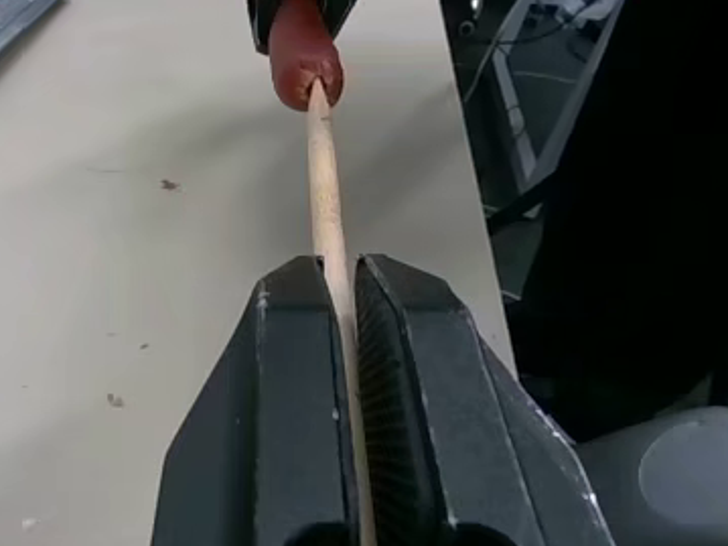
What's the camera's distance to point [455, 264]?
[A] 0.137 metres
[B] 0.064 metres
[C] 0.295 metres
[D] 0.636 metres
C
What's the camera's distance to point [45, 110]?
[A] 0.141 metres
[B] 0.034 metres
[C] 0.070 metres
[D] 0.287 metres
D
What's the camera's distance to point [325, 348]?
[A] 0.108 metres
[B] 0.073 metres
B
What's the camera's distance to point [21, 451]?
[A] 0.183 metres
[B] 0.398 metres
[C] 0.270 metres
A
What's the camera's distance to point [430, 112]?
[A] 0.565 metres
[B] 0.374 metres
B
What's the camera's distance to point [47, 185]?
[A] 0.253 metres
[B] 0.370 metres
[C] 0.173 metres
A
